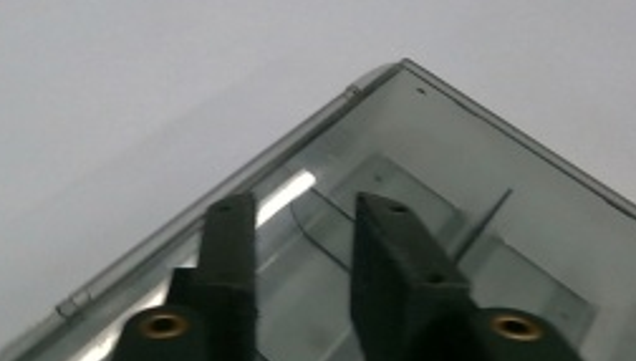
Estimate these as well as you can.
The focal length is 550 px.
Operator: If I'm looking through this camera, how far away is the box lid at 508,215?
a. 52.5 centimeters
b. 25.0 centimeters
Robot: b.
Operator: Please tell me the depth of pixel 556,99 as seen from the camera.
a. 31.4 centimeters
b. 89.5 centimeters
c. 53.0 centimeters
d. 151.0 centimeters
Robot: a.
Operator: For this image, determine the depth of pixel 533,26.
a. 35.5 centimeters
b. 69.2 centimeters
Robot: a.
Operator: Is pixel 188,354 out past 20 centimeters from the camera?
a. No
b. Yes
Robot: a.
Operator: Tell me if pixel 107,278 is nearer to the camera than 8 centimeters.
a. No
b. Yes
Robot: a.
